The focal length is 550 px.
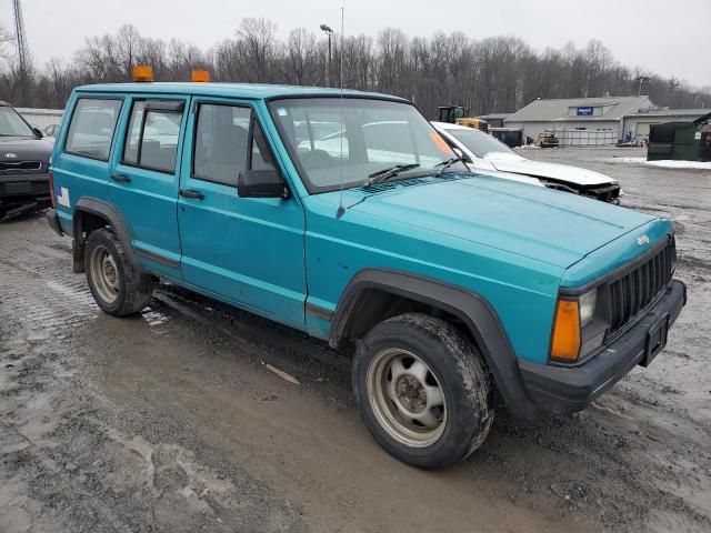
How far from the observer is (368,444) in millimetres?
3242

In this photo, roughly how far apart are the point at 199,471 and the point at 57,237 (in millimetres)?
6768

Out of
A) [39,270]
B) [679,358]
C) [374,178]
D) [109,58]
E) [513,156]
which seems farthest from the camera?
[109,58]

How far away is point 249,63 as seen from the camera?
27.5m

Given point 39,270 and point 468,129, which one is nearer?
point 39,270

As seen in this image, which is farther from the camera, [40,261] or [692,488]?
[40,261]

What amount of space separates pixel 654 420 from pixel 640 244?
1.26 meters

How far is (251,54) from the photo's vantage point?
23.9 meters

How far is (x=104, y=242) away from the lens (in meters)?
4.91

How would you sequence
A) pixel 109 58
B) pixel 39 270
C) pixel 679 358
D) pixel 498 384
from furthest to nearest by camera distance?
pixel 109 58 → pixel 39 270 → pixel 679 358 → pixel 498 384

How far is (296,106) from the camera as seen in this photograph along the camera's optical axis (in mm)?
3637

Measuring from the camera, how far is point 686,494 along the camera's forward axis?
2816 millimetres

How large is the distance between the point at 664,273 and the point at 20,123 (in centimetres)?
1120

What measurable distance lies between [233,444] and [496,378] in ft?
5.17

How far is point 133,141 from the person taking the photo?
14.7ft

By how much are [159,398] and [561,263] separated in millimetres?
2724

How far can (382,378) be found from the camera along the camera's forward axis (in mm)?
3170

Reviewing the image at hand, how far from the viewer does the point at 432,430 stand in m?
3.05

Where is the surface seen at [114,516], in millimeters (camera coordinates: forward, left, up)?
(2615, 1143, -1191)

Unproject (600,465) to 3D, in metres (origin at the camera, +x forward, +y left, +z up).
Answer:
(3.04, -1.35, -1.10)

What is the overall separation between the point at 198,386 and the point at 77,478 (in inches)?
42.7

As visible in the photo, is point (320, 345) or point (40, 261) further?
point (40, 261)

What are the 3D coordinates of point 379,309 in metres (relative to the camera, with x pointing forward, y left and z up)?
(3.26, -0.14, -0.25)
